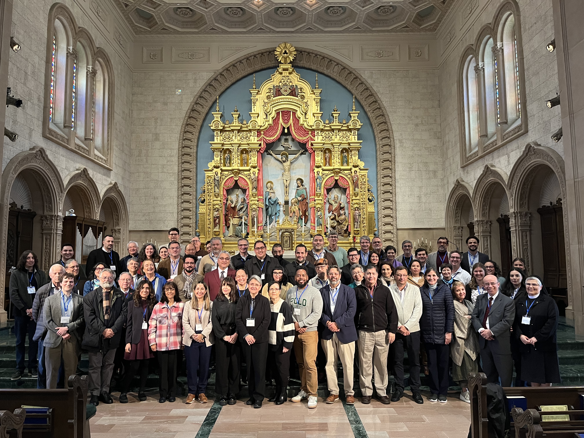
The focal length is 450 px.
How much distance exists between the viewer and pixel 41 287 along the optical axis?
5840 millimetres

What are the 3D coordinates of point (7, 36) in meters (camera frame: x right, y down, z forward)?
(-4.57, -2.93, 7.29)

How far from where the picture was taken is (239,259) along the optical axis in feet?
25.3

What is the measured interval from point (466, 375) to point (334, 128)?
10.4 metres

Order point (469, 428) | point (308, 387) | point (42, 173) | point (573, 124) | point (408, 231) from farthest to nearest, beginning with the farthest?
1. point (408, 231)
2. point (42, 173)
3. point (573, 124)
4. point (308, 387)
5. point (469, 428)

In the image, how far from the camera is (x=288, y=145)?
1546cm

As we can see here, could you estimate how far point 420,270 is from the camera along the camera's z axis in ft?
23.8

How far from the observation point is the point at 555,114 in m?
8.93

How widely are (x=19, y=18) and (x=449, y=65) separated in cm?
1178

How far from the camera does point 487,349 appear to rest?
5.62 meters

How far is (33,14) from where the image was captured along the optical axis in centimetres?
966

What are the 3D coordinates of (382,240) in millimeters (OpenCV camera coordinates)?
(2977, 709, 14883)

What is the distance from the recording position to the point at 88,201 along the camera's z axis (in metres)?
12.3

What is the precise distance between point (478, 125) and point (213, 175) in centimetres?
821

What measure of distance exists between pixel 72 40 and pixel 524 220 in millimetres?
11857

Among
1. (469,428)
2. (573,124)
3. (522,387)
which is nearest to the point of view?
(522,387)

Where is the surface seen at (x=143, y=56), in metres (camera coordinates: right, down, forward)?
(-5.06, -5.56, 15.52)

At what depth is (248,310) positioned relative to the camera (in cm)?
585

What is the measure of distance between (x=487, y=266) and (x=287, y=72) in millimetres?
10864

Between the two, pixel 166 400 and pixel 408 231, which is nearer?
pixel 166 400

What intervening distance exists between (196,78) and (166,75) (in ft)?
3.39

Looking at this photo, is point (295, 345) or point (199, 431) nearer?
point (199, 431)
